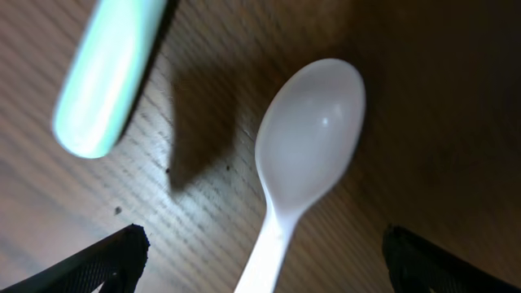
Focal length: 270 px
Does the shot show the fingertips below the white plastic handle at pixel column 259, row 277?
no
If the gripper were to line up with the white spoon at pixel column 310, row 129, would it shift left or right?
right
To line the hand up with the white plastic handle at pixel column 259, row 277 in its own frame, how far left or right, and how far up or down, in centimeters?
left by 0.1 centimeters / down by 3.8 centimeters
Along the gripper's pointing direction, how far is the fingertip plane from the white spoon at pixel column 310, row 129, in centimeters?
1.5 centimeters
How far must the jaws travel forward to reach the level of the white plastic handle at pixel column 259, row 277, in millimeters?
14 millimeters
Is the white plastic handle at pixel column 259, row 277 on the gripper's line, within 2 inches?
yes
